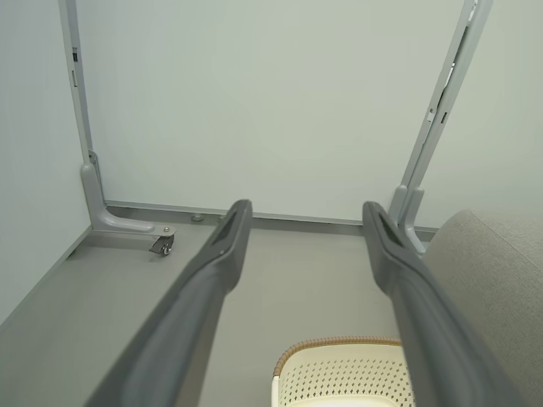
Which is farther from the spot the photo was taken from, the spot at pixel column 64, row 106 or the spot at pixel column 447, row 182? -> spot at pixel column 447, row 182
How far away from the viewer does the spot at pixel column 430, row 95 sit? In cm, please. A rough figure will do. Leave out the unit. -> 76
Tell me the depth offset from the spot at pixel column 116, row 300 to the spot at pixel column 190, row 138. In cm, please. A rough figure will do. Leave out the unit. -> 12
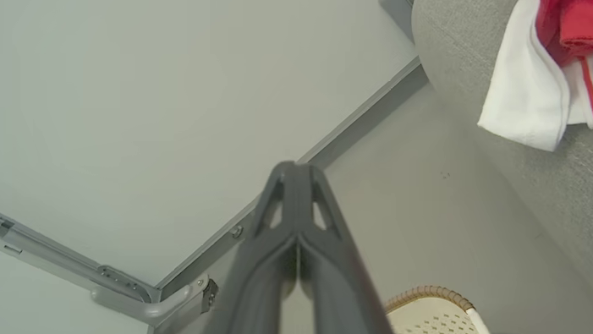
Which is farther from the spot the photo was taken from, the spot at pixel column 172, row 238 or the spot at pixel column 18, row 29? -> spot at pixel column 172, row 238
How far away from the viewer does the spot at pixel column 183, row 307 sit? In cm, please. A rough figure will do. Leave out the unit. -> 112
Tell me the depth offset from the spot at pixel column 569, row 290 to the spot at pixel column 277, row 138. In cm, please. A rough figure will do. Leave out the unit. -> 43
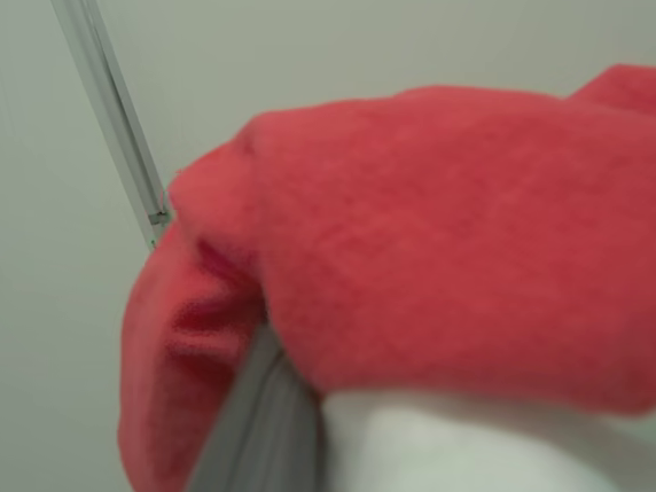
Which is farther from the spot the photo was taken from, the spot at pixel column 508, row 43 or the spot at pixel column 96, row 275? -> spot at pixel column 96, row 275
How far away from the viewer does the spot at pixel column 427, row 14 sit? In cm, please. A rough figure will do. Leave out the unit. -> 78
Tell me the depth offset from the spot at pixel column 541, row 67 to the spot at pixel column 127, row 172. In cm, please. A rough figure will do. Leave out the unit. -> 26
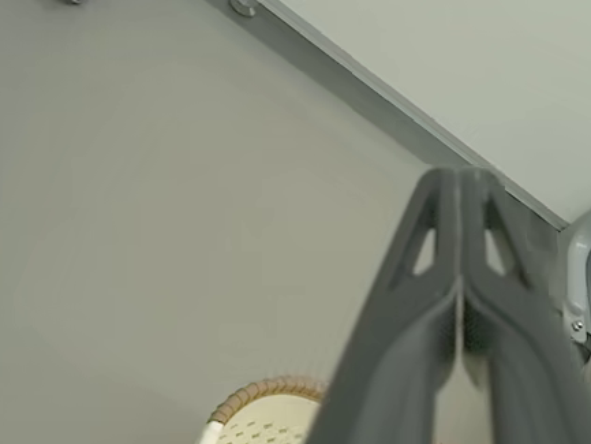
Which is farther from the spot the photo was taken from, the spot at pixel column 11, row 335 or the spot at pixel column 270, row 37? -> spot at pixel column 270, row 37
How far away from the viewer does the spot at pixel column 167, row 272 sit? In cm, please. A rough figure will do. Leave out the unit. -> 66
Tell me the depth offset from the spot at pixel column 27, row 320 to the spot at pixel column 366, row 155. In cm, please. A rough figure will do. Leave out the unit. -> 34
